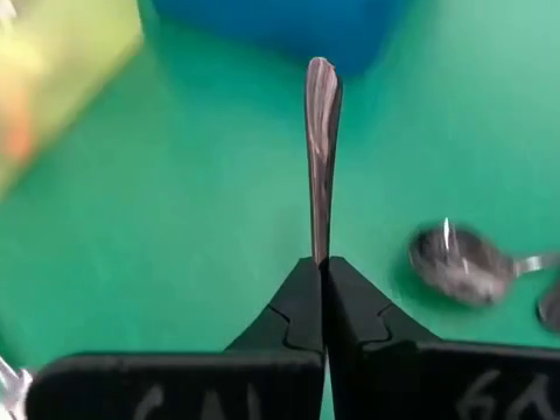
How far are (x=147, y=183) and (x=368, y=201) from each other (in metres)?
0.119

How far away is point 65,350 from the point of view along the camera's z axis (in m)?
0.164

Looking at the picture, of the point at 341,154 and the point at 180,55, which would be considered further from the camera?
the point at 180,55

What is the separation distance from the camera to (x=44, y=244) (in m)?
0.190

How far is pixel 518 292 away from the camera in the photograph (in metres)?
0.172

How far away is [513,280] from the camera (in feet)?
0.567

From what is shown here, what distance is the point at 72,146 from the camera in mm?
221

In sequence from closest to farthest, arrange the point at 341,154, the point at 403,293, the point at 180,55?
1. the point at 403,293
2. the point at 341,154
3. the point at 180,55

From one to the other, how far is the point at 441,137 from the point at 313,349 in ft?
0.626

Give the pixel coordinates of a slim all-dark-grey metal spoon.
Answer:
[321,139]

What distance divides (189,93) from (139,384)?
228 mm

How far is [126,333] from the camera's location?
167 mm

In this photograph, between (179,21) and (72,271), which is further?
(179,21)

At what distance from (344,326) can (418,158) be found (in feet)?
0.528

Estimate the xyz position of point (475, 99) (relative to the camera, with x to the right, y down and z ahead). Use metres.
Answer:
(0.119, -0.067, 0.231)

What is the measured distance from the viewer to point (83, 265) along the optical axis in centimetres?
18.4

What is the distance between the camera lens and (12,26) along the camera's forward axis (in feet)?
0.596

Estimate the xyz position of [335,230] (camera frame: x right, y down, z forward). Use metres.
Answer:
(0.028, 0.010, 0.189)
